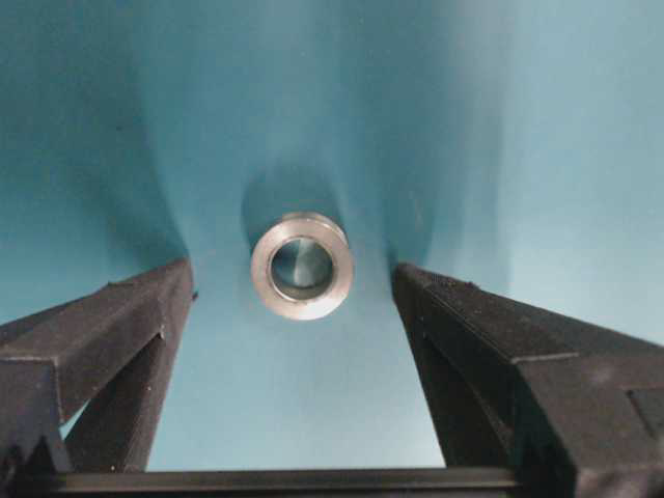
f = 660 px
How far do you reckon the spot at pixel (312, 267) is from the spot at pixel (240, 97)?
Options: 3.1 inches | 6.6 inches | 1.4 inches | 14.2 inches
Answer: 1.4 inches
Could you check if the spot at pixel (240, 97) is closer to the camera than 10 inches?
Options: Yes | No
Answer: Yes
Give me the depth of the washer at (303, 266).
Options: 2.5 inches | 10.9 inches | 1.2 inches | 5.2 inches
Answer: 5.2 inches
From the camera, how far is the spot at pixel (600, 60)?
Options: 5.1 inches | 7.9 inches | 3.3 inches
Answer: 5.1 inches
